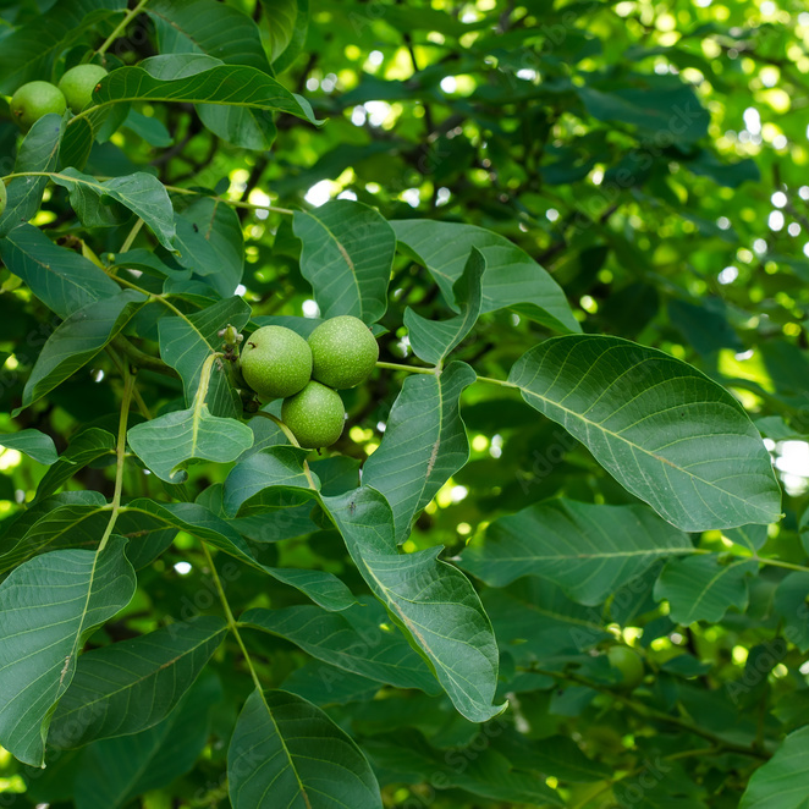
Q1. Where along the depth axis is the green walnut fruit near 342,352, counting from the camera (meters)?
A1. Maybe 0.74 m.

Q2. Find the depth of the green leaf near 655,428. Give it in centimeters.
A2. About 71 cm.

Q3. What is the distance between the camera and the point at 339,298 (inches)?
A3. 32 in.

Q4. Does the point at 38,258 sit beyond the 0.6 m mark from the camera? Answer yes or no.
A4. Yes.

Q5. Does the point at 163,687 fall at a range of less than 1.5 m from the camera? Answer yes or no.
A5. Yes.

